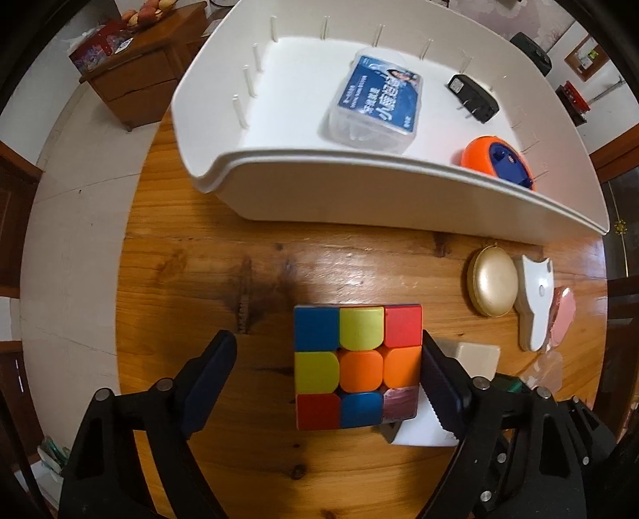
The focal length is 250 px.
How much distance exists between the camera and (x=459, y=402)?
6.2 centimetres

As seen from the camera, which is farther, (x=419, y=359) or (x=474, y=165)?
(x=474, y=165)

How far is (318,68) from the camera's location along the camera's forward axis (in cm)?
17.4

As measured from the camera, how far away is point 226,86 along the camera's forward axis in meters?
0.110

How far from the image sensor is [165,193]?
5.73 inches

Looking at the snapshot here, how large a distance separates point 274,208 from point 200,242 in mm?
61

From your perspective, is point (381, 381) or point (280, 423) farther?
point (280, 423)

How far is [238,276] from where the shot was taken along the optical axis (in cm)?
14.3

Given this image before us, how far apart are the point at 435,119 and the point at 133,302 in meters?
0.287

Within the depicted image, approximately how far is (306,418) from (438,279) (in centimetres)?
12.3

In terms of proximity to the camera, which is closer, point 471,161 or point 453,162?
point 471,161

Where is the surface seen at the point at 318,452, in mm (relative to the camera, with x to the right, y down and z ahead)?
(-1, 125, 131)

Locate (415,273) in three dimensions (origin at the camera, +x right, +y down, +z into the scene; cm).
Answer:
(6.4, 0.4, 15.5)

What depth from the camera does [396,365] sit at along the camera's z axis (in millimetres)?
92

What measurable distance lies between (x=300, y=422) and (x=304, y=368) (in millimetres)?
25

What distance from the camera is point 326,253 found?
0.151m

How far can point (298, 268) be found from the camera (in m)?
0.148
